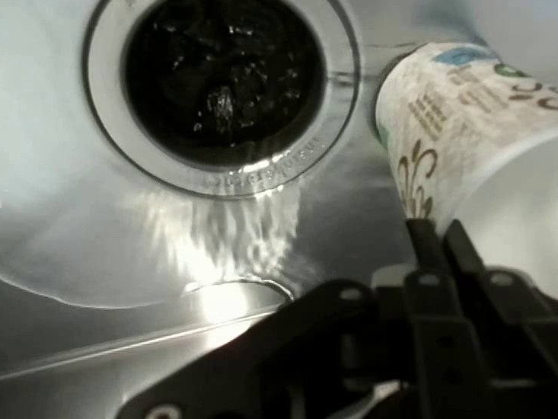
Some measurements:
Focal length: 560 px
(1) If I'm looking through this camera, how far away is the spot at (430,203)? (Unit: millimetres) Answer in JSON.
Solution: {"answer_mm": 163}
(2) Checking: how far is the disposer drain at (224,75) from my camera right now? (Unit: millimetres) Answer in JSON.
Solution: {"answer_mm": 259}
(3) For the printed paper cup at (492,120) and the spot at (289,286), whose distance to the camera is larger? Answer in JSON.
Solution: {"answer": "spot at (289,286)"}
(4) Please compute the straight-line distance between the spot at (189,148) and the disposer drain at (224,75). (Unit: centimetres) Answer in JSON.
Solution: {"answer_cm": 3.9}
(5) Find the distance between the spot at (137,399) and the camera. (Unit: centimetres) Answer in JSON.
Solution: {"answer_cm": 9.3}
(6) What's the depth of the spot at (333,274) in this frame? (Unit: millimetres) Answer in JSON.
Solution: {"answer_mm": 317}
